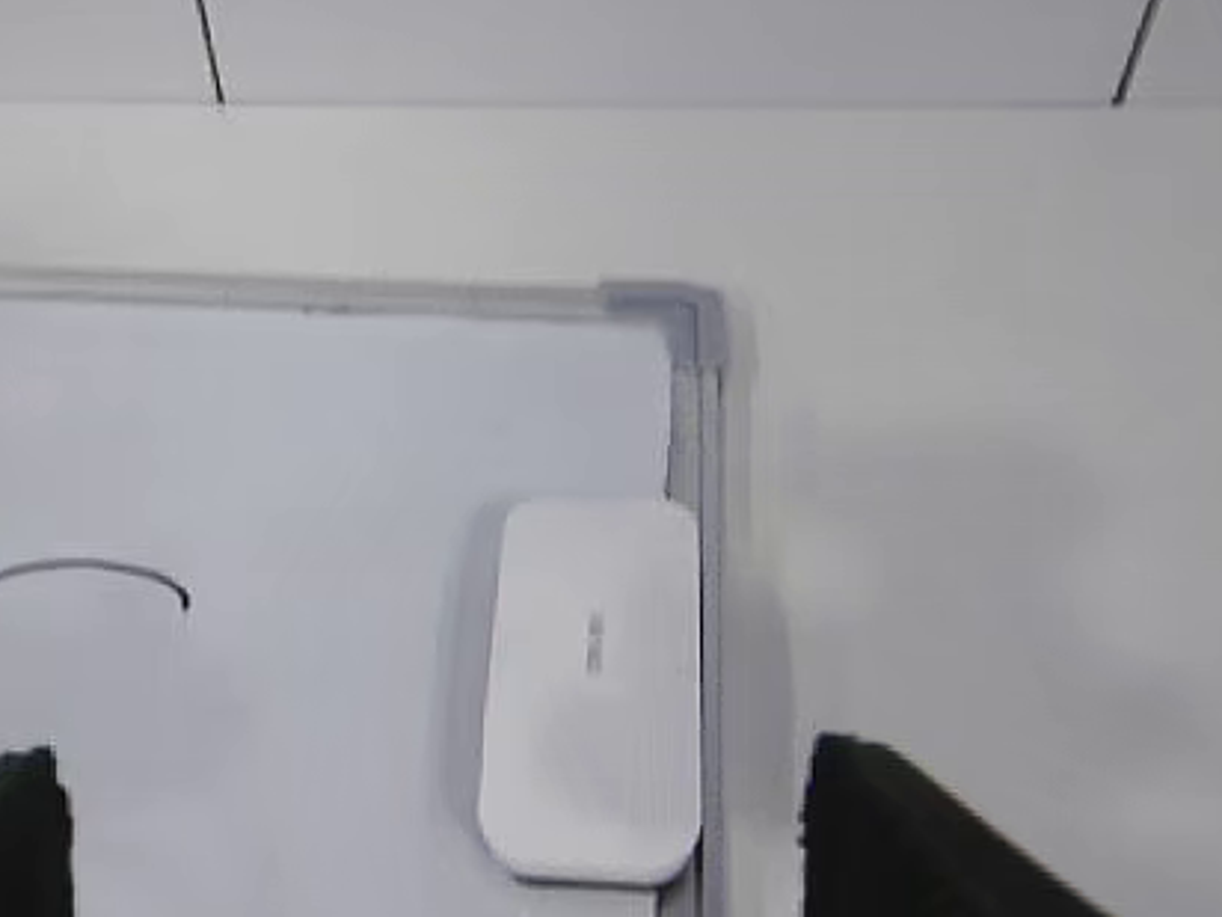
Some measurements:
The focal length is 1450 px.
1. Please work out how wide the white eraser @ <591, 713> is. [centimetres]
6.3 cm.
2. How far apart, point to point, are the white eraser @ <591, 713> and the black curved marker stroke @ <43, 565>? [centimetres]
20.0 cm.
